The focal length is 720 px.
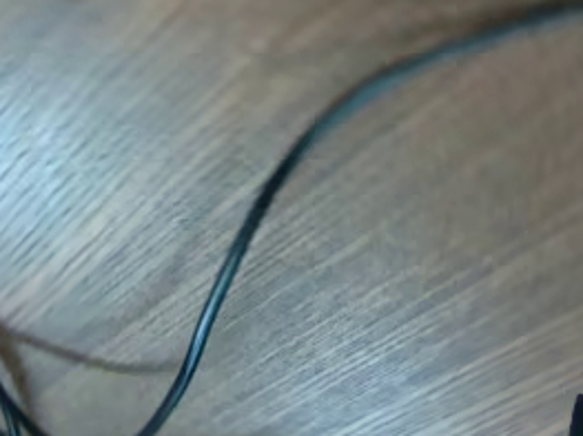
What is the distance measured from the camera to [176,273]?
0.197 metres

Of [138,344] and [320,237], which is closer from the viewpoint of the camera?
[320,237]

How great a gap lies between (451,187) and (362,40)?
1.64 inches

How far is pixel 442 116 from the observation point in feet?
0.550

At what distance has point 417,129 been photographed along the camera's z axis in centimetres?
17.0

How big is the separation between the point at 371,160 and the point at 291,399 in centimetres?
7.8

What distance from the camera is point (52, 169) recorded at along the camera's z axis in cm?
18.7

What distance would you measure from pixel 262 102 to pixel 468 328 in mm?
80

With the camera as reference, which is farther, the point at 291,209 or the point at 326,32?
the point at 291,209

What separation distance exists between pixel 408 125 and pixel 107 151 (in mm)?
76

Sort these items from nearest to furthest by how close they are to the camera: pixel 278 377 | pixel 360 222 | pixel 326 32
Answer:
pixel 326 32
pixel 360 222
pixel 278 377

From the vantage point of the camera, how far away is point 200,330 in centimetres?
20.5

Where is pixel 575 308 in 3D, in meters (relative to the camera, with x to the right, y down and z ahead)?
(0.070, 0.022, 0.187)

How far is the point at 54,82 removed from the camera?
0.574ft

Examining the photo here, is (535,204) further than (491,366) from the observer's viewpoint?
No

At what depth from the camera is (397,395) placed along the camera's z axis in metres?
0.207

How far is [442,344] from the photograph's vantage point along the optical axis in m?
0.197

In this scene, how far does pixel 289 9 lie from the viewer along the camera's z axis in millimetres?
160

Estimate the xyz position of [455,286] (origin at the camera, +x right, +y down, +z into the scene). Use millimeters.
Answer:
(41, 17, 188)

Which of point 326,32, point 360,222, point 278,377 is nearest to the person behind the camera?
point 326,32

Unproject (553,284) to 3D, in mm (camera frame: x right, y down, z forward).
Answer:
(64, 16, 185)

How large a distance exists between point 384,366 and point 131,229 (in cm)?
7.9

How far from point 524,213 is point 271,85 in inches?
2.67
